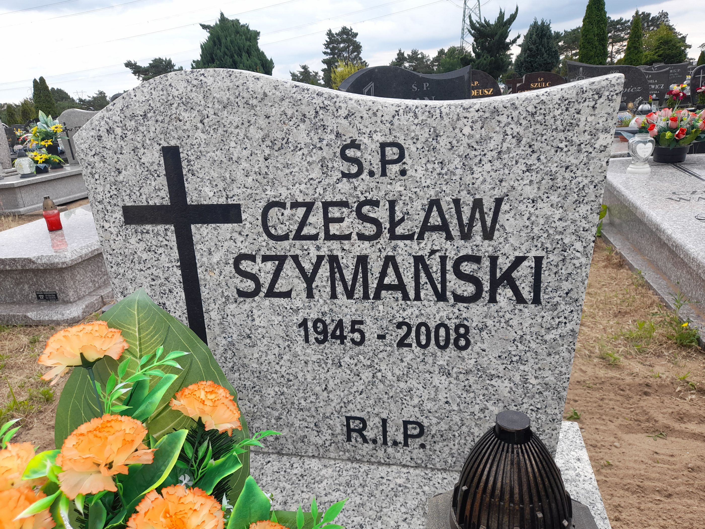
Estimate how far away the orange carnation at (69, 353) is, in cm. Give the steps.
Edges: (38, 362), (120, 330)
True size ≈ 8.7 cm
Size in the image = √((120 - 38)² + (362 - 330)²) = 88 px
Focal length ≈ 510 px
Depth = focal length × true size / size in the image = 510 × 8.7 / 88 = 50.4 cm
